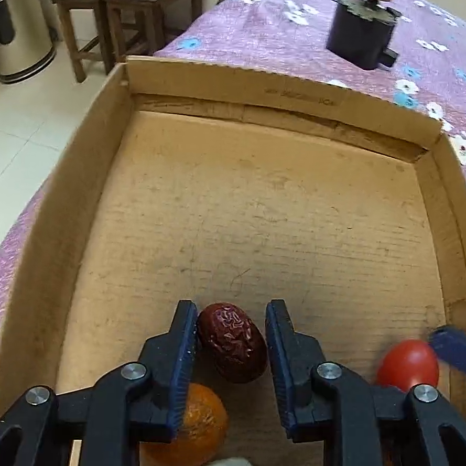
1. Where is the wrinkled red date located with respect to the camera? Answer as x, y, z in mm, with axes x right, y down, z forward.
(1, 41, 108)
